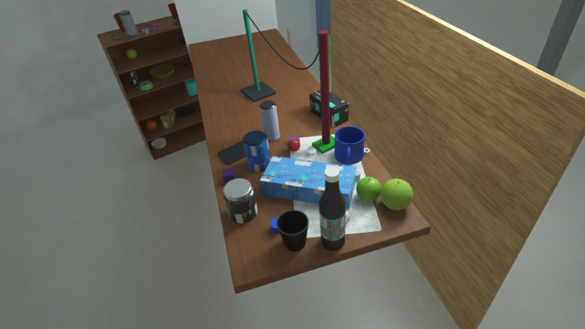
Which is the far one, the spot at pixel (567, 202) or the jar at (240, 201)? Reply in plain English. Of the spot at pixel (567, 202) and the jar at (240, 201), the one farther from the camera is the spot at pixel (567, 202).
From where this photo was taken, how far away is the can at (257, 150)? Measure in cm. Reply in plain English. The estimated depth of the can at (257, 150) from the camera is 105.0 cm.
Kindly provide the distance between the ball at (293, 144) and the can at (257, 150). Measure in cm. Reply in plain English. The distance of the ball at (293, 144) from the can at (257, 150) is about 14.3 cm.
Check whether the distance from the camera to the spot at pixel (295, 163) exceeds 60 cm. yep
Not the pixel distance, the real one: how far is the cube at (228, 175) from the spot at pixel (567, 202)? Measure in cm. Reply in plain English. Measured point to point, the cube at (228, 175) and the spot at pixel (567, 202) are 204.4 cm apart.
